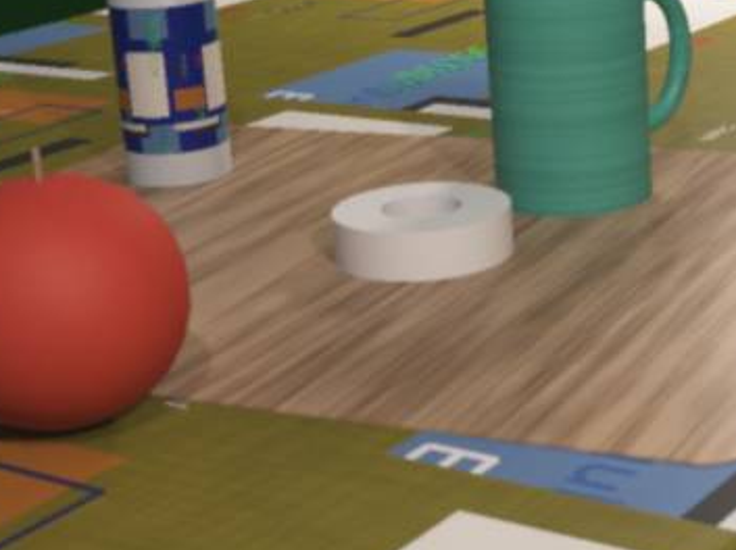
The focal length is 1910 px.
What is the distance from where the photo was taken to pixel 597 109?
768 mm

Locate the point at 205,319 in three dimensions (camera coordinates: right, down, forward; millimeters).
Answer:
(-58, 16, 695)

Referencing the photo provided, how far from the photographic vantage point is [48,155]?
0.958 metres

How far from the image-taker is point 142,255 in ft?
1.901

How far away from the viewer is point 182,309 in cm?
59.4

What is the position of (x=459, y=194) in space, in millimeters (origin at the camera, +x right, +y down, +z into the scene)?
(36, -32, 756)

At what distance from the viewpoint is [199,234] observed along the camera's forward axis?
2.626 ft

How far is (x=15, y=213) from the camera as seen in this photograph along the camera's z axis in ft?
1.886

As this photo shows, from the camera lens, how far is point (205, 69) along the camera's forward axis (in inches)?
34.23

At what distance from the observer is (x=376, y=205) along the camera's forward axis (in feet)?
2.465

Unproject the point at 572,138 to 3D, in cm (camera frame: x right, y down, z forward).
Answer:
(8.3, -5.5, 77.1)

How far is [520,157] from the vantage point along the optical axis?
0.783m
